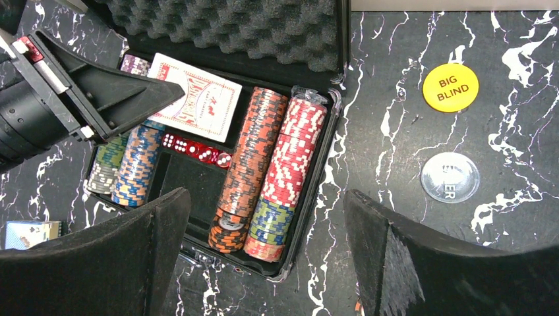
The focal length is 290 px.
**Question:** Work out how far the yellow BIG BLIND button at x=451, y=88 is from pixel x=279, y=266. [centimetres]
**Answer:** The Euclidean distance from the yellow BIG BLIND button at x=451, y=88 to pixel x=279, y=266 measures 24.7 centimetres.

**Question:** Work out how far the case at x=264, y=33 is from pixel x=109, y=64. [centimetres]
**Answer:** The Euclidean distance from the case at x=264, y=33 to pixel x=109, y=64 measures 28.5 centimetres.

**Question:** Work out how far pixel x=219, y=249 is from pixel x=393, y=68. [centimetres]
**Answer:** The Euclidean distance from pixel x=219, y=249 to pixel x=393, y=68 measures 26.5 centimetres.

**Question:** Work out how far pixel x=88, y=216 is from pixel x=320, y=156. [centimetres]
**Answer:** The Euclidean distance from pixel x=88, y=216 to pixel x=320, y=156 measures 35.9 centimetres.

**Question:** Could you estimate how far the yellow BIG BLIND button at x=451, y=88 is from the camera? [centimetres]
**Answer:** Measured from the camera, the yellow BIG BLIND button at x=451, y=88 is 28.0 centimetres away.

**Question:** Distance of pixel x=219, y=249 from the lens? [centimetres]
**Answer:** Looking through the camera, pixel x=219, y=249 is about 30.0 centimetres away.

